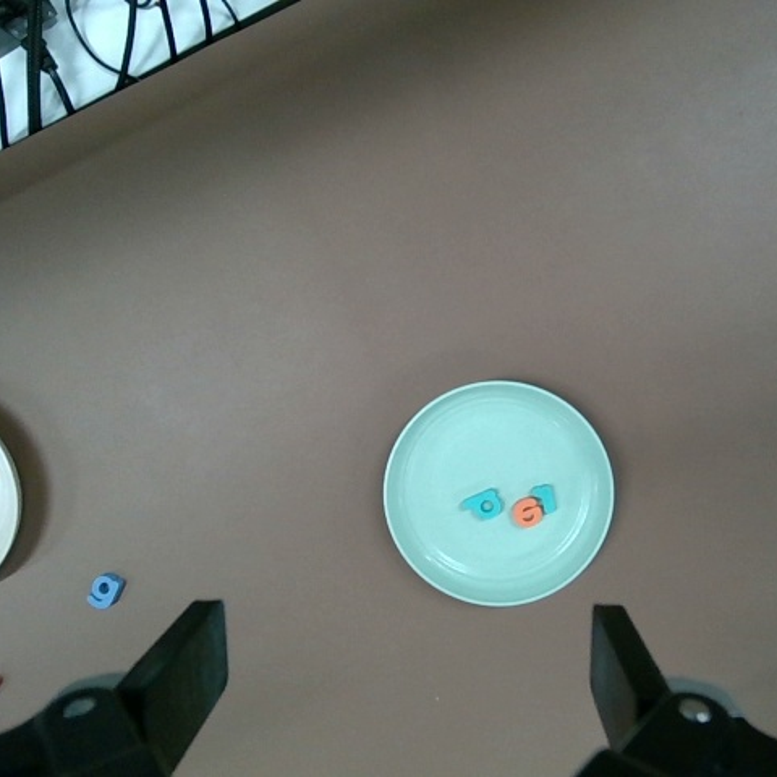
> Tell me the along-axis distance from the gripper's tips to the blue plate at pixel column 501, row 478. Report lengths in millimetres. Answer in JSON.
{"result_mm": 393}
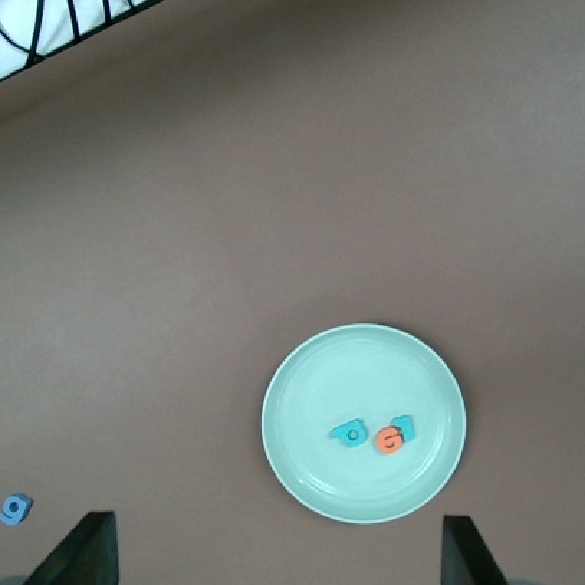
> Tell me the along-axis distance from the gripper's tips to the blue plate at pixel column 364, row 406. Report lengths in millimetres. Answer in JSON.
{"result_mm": 393}
